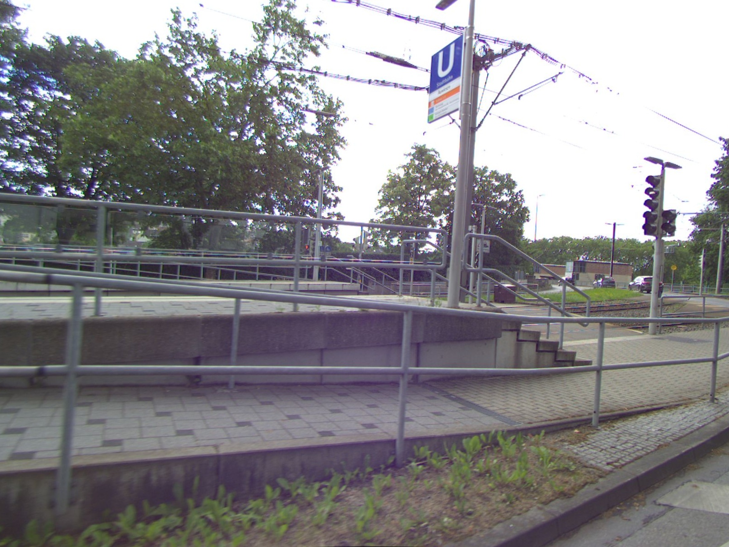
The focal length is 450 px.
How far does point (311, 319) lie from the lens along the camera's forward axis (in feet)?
14.4

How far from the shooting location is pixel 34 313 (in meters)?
3.96

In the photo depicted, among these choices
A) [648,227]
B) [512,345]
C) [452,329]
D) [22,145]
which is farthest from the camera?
[22,145]

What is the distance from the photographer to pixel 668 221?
415 inches

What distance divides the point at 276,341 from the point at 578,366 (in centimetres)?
461

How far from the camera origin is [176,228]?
3412 cm

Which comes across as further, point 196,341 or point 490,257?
point 490,257

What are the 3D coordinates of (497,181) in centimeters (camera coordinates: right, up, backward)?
(1156, 763, -3865)

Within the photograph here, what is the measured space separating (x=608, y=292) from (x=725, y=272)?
41925 mm

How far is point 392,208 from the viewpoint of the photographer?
36365 mm

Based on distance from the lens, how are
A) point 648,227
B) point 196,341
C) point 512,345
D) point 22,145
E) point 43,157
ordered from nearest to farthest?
point 196,341, point 512,345, point 648,227, point 43,157, point 22,145

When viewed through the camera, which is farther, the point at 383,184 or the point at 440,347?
the point at 383,184

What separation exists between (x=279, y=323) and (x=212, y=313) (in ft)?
2.00

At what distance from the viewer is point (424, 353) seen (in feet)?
16.9

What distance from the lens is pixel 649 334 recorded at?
32.7ft

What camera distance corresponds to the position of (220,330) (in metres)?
4.02

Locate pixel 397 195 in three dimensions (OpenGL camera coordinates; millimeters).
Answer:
(2731, 6138, -36813)

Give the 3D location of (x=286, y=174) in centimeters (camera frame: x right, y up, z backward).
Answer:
(-425, 518, -2463)

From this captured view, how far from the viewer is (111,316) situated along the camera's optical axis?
392cm

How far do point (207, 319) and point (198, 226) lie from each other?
92.6 feet

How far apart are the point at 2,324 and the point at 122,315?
0.79 m

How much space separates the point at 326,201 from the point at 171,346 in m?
30.5

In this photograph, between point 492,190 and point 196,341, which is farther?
point 492,190
